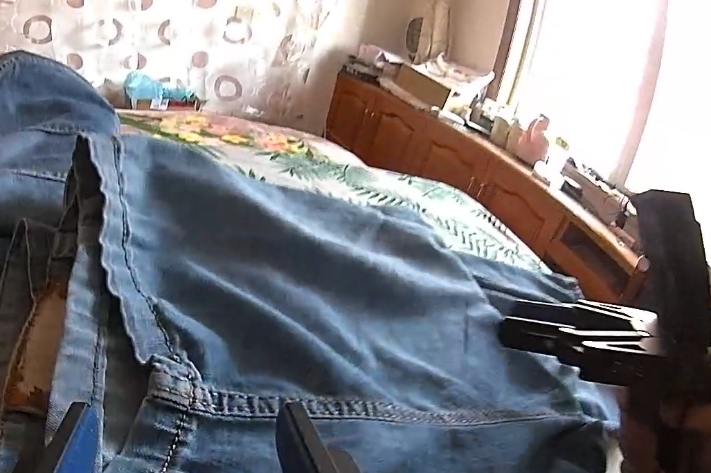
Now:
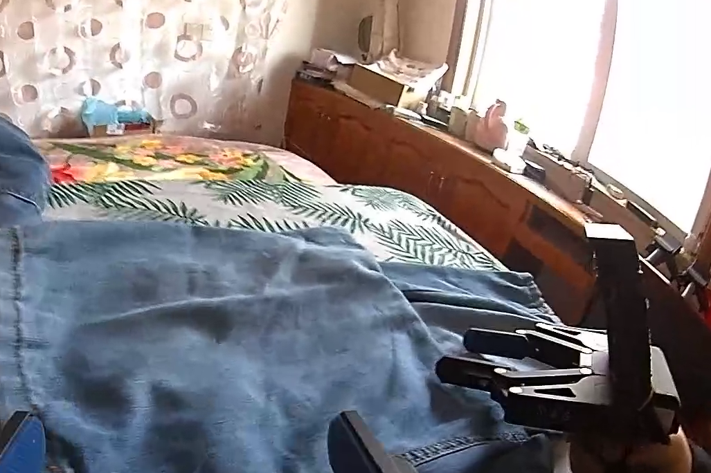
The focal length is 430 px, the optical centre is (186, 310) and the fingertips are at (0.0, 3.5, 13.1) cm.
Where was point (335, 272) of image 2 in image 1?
[410, 246]
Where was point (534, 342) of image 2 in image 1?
[589, 315]
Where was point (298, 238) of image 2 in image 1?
[375, 210]
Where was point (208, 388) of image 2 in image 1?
[306, 323]
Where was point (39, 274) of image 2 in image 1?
[139, 178]
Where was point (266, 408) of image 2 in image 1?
[359, 351]
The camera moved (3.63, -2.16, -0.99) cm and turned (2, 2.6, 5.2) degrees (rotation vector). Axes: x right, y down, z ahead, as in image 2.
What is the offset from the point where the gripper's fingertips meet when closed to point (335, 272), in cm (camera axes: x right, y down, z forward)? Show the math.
Same point in image 1: (410, 246)
Lens distortion: too large to triangulate
Estimated depth ≈ 27.7 cm
Right of the camera ≈ 10.1 cm
Down from the camera ≈ -2.6 cm
Offset = (right, down, depth) − fingertips = (10.1, -2.6, 27.7) − (0.0, 3.5, 13.1) = (10.1, -6.1, 14.6) cm
Would the fingertips close on that exact spot? no
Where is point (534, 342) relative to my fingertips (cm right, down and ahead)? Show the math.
Same point in image 1: (589, 315)
Lens distortion: too large to triangulate
Estimated depth ≈ 22.3 cm
Right of the camera ≈ 24.0 cm
Down from the camera ≈ 2.2 cm
Offset = (right, down, depth) − fingertips = (24.0, 2.2, 22.3) − (0.0, 3.5, 13.1) = (24.0, -1.3, 9.2) cm
Would the fingertips close on that exact spot? no
